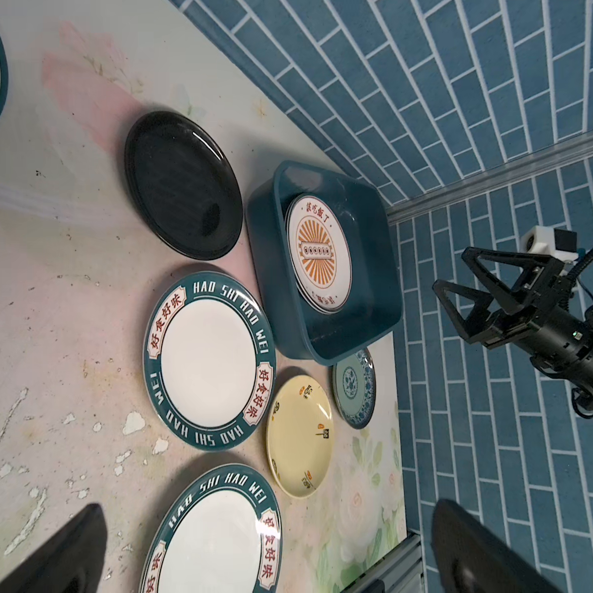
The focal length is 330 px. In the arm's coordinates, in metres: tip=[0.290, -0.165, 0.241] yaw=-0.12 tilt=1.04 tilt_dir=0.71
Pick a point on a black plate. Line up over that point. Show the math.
Black plate: at (179, 176)
Going straight down, the gripper lands at: (23, 451)
Gap right in the picture ≈ 0.105 m
Gap up in the picture ≈ 0.257 m
Picture right, in the arm's axes = (cos(yaw), sin(yaw)) = (cos(-0.12), sin(-0.12)) = (0.993, -0.120)
Picture up, in the arm's axes = (-sin(yaw), cos(yaw)) = (0.120, 0.993)
Move = gap right · picture right + gap up · picture up = 0.105 · (0.993, -0.120) + 0.257 · (0.120, 0.993) = (0.135, 0.243) m
Target = tip + move = (0.290, -0.165) + (0.135, 0.243) = (0.425, 0.078) m
Distance to move = √(0.135² + 0.243²) = 0.278 m
Lined up before the move (within 0.02 m)? 0.278 ≥ 0.02, so no
